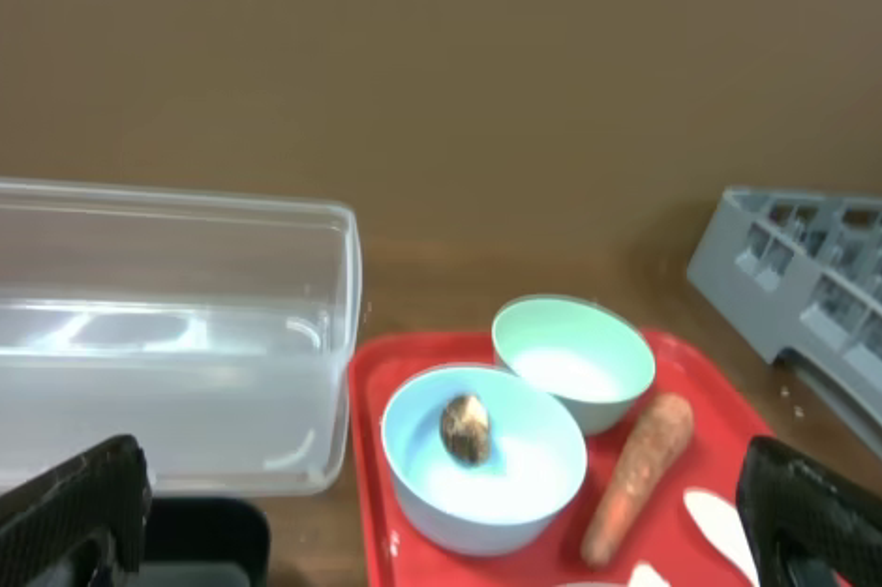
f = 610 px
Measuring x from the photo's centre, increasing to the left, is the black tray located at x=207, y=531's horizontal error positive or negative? positive
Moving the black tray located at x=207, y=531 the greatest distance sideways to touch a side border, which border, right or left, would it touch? right
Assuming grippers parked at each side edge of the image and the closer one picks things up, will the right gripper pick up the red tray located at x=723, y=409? yes
